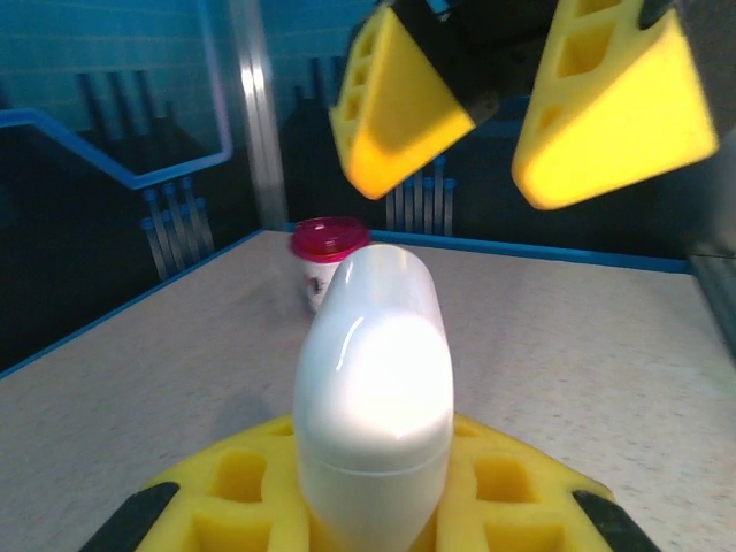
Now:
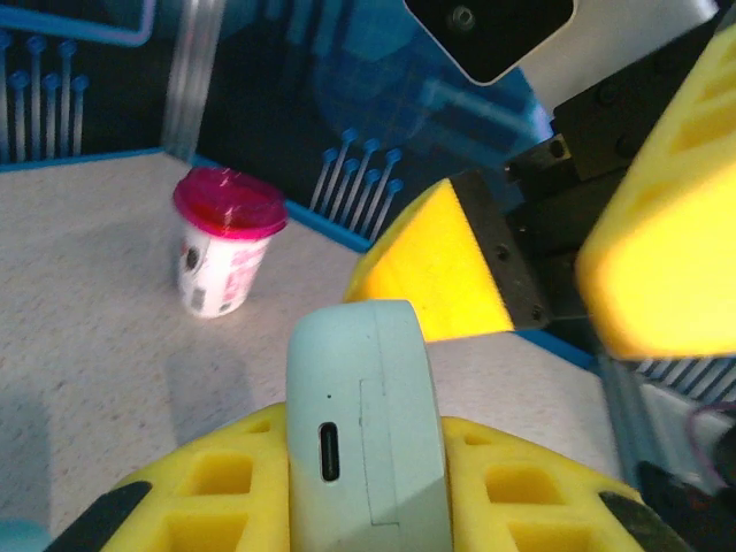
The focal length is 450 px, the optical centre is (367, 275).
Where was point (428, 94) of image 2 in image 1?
hidden
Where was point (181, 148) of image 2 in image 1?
[276, 223]
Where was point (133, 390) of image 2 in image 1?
hidden
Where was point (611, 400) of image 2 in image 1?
[707, 289]
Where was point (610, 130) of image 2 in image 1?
moved
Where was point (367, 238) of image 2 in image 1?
[442, 235]
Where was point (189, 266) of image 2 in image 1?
[316, 290]
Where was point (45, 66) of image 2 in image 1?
[179, 199]
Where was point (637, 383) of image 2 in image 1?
[735, 267]
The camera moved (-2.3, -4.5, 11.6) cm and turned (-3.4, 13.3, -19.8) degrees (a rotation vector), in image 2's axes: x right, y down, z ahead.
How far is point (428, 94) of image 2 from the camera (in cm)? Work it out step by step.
Match in image 1: hidden, so can't triangulate
Depth by eye ~ 59.9 cm
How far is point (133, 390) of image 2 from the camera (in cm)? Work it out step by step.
Match in image 1: hidden, so can't triangulate
Depth by eye ~ 30.7 cm
